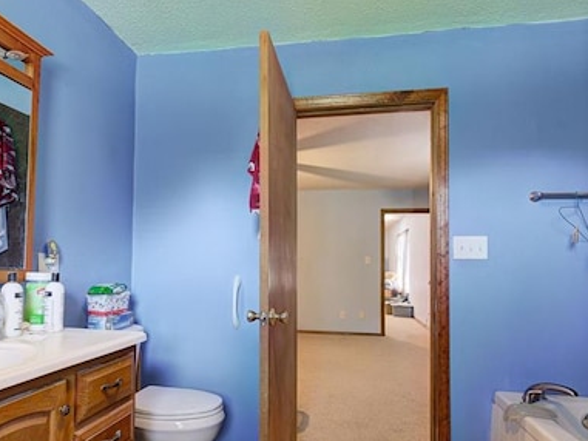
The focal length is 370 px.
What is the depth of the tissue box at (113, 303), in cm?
176.9
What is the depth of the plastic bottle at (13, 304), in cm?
128.1
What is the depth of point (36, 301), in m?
1.366
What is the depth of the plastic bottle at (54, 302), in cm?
138.2
